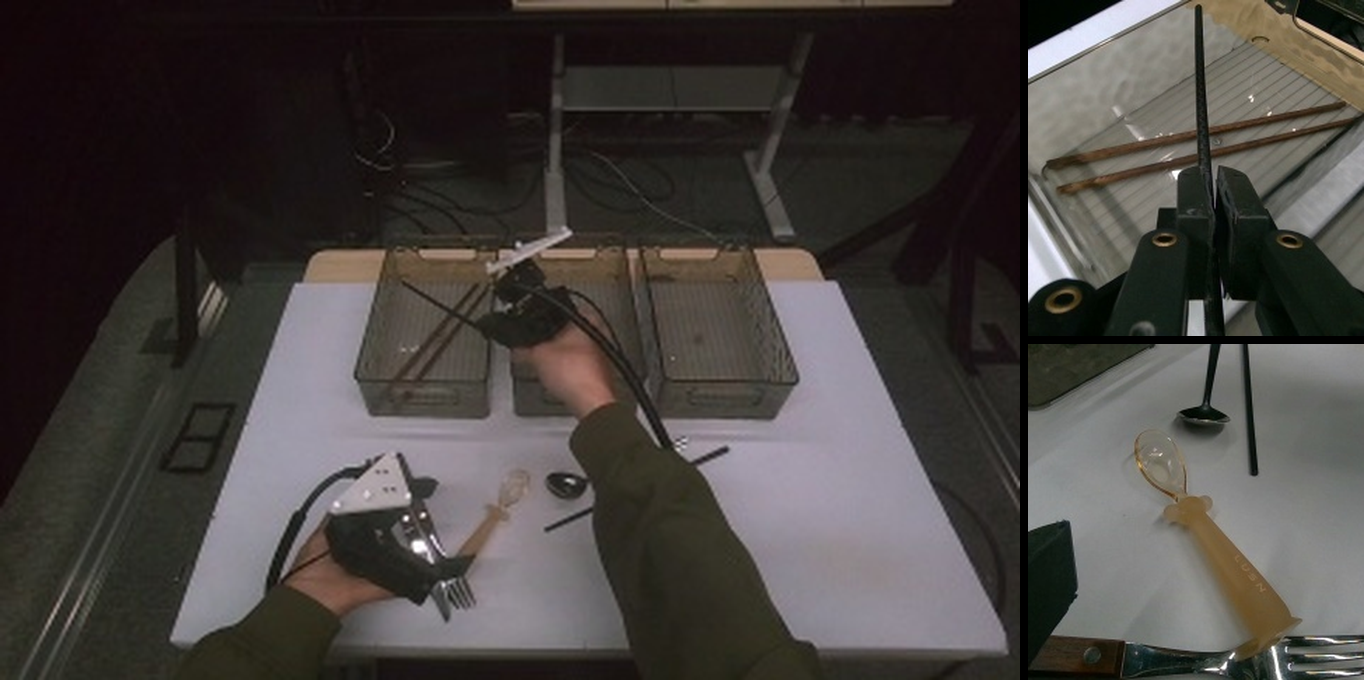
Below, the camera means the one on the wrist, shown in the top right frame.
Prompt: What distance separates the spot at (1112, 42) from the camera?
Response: 20.9 cm.

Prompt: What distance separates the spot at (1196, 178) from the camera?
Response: 9.7 cm.

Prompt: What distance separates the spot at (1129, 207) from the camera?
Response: 22.1 cm.

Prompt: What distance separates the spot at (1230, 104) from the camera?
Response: 27.0 cm.

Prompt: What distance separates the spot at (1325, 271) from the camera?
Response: 6.2 cm.

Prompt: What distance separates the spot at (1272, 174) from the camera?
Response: 23.2 cm.

